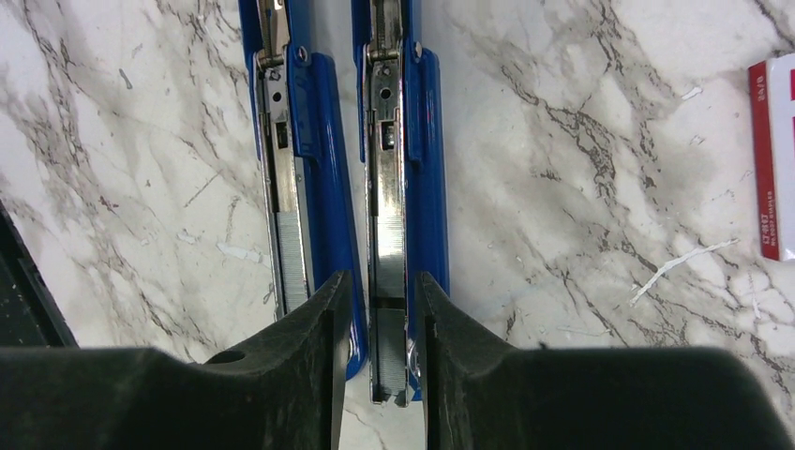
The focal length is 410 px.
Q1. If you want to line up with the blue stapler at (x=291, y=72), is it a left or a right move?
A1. left

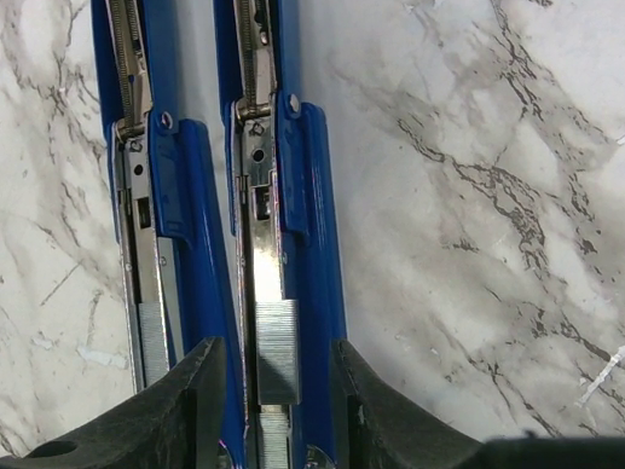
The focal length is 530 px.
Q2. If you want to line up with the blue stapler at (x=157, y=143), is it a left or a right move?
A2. left

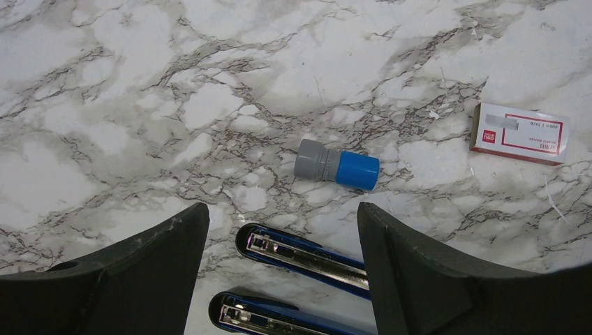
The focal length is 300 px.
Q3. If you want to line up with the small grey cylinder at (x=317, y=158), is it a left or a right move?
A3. right

